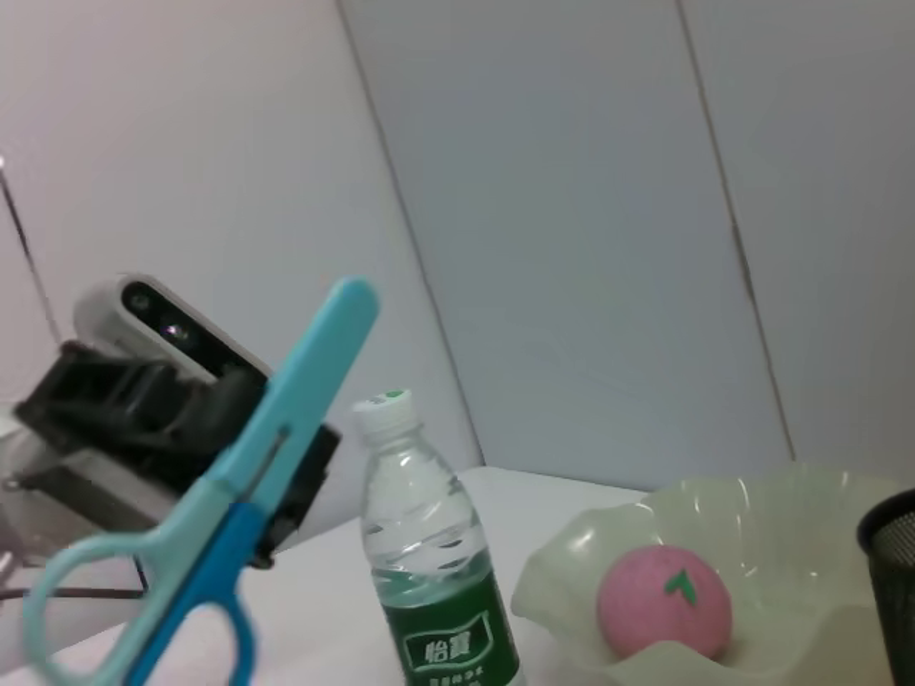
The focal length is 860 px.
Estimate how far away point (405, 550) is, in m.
0.42
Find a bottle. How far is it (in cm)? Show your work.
Location: (426, 550)
Endpoints: (369, 562), (482, 531)
Apparent size = sqrt((482 - 369)**2 + (562 - 531)**2) = 117 px
Actual size ~ 5.8 cm
Depth = focal length * actual size / apparent size = 860 * 5.8 / 117 = 42.6 cm
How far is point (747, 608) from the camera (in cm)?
48.9
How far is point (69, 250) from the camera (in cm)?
79.2
